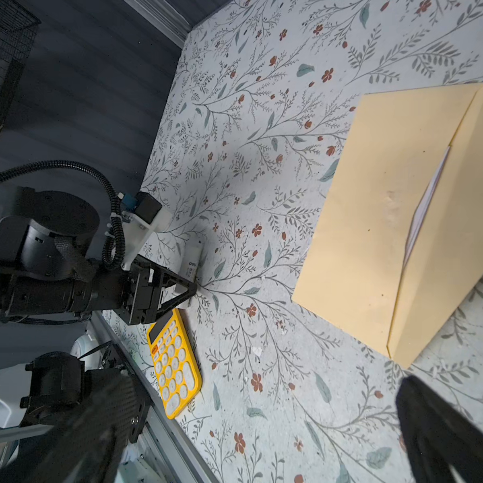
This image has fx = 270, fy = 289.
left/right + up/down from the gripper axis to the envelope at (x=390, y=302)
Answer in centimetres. The gripper should go 10.5 centimetres right and 5.9 centimetres down.
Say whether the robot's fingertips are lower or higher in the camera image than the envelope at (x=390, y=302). The robot's fingertips are lower in the camera image.
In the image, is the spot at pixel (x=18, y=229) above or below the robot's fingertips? In the image, the spot at pixel (x=18, y=229) is above the robot's fingertips.
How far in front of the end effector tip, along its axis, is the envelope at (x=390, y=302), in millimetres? 113 millimetres along the approach axis.
